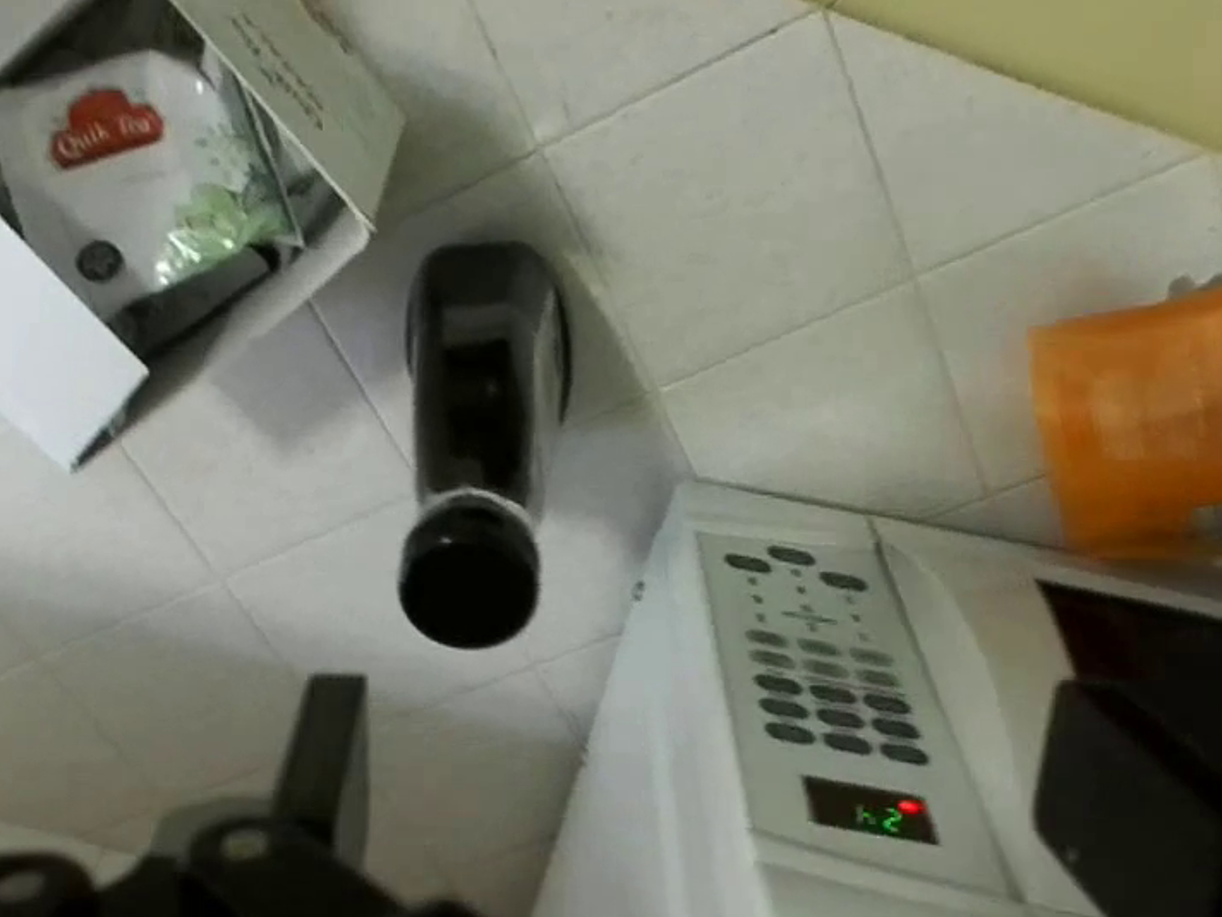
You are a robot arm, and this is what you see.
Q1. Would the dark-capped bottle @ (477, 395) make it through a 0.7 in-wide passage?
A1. No.

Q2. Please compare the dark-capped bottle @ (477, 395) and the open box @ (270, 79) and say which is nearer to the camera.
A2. The open box.

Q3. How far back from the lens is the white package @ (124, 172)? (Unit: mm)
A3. 388 mm.

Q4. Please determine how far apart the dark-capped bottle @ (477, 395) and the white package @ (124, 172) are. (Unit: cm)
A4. 12.9 cm.

